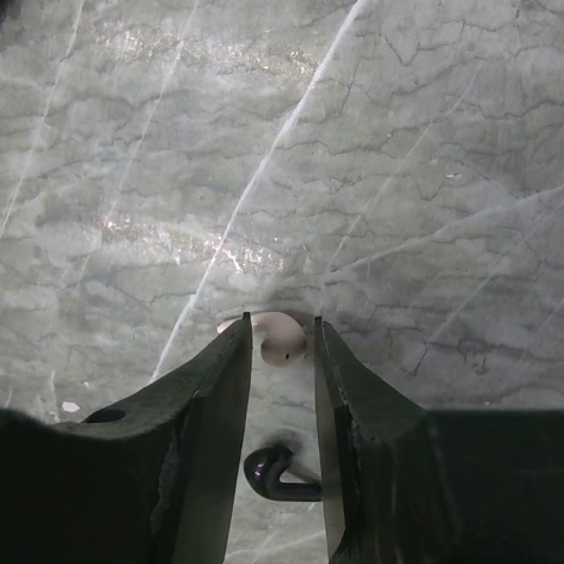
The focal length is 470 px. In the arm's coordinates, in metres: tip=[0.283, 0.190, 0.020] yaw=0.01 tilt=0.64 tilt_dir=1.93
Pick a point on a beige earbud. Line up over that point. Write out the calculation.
Beige earbud: pixel (282, 348)
Spot straight below the gripper: (285, 326)
Error right in the picture ~ -0.001 m
Error up in the picture ~ -0.007 m
Picture right, in the arm's axes = (cos(yaw), sin(yaw)) = (cos(0.01), sin(0.01)) = (1.000, 0.010)
Picture up, in the arm's axes = (-sin(yaw), cos(yaw)) = (-0.010, 1.000)
Move = error right * picture right + error up * picture up = -0.001 * (1.000, 0.010) + (-0.007) * (-0.010, 1.000) = (-0.001, -0.007) m
Target = tip + move = (0.283, 0.190) + (-0.001, -0.007) = (0.282, 0.183) m
Length of the move = sqrt((-0.001)**2 + (-0.007)**2) = 0.007 m
Lined up before the move (within 0.02 m)? 0.007 < 0.02, so yes
